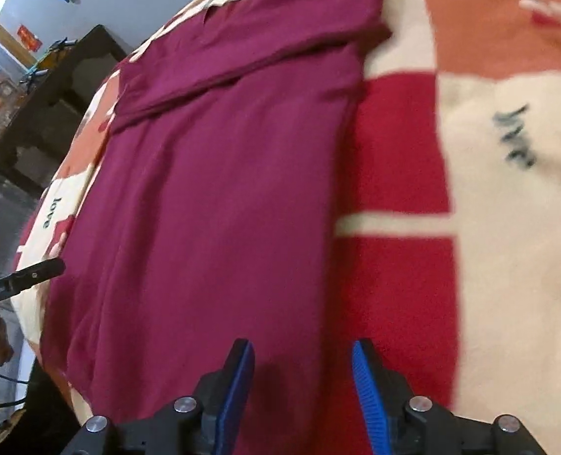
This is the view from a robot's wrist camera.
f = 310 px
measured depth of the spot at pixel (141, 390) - 0.161 metres.
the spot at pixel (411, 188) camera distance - 0.151 metres.
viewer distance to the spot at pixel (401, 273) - 0.134 metres.
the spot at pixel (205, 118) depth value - 0.270 metres.
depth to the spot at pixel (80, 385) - 0.187 metres.
